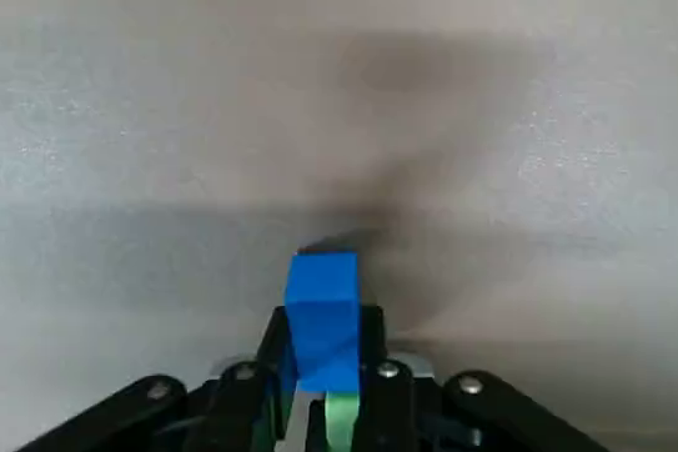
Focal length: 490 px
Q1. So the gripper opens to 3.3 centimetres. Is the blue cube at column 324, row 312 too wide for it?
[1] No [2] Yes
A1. [1] No

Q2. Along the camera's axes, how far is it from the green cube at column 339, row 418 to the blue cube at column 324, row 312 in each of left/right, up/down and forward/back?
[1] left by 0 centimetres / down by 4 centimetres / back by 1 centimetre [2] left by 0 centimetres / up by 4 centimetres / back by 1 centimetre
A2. [2] left by 0 centimetres / up by 4 centimetres / back by 1 centimetre

